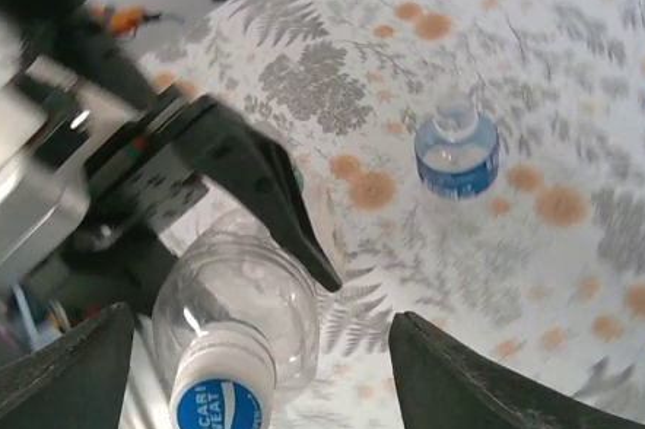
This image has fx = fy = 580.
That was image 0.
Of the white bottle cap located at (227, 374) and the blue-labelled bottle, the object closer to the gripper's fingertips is the white bottle cap.
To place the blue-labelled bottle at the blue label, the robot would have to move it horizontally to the left in the image.
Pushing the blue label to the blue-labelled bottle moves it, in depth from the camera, farther
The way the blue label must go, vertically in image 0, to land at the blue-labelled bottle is up.
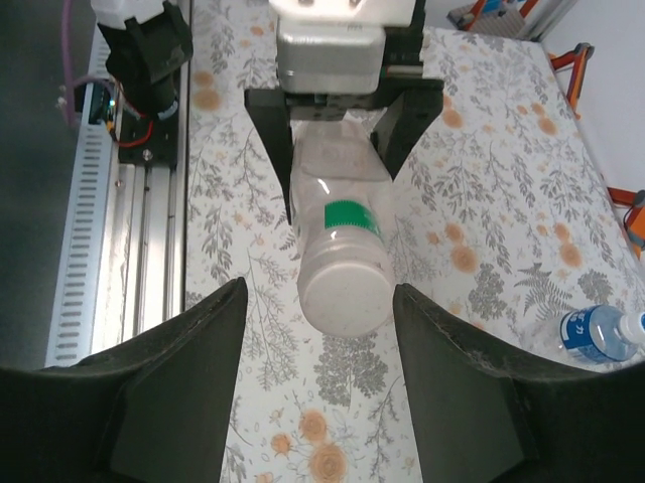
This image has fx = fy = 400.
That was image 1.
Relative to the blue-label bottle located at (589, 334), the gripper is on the left.
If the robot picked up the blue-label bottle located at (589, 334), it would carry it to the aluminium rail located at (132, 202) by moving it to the left in the frame.
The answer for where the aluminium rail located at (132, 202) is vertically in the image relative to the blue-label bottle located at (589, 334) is up.
